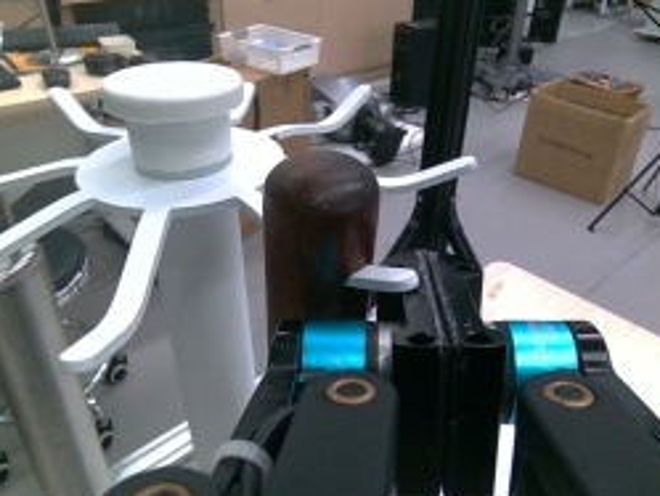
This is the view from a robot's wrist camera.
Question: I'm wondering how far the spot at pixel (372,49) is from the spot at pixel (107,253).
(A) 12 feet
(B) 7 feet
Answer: B

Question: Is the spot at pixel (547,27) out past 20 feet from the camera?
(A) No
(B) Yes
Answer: A

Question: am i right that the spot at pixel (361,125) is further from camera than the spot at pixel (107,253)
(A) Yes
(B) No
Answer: A

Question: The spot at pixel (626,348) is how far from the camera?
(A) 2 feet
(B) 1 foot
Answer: A

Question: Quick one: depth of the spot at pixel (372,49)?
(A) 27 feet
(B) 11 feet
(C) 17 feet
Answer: B

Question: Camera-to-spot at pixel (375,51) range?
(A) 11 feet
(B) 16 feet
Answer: A

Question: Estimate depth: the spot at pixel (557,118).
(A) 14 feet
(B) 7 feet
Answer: B

